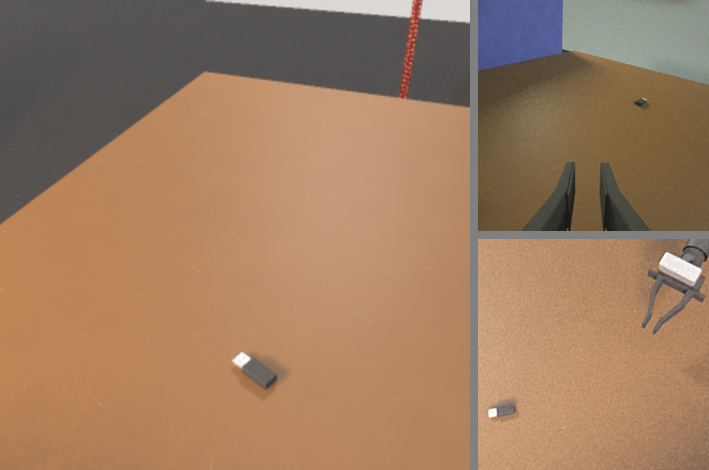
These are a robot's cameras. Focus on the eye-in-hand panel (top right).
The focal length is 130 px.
Query: Tell me the gap between the fingertips and the plug at (640, 101). Report lengths in mm.
Result: 278
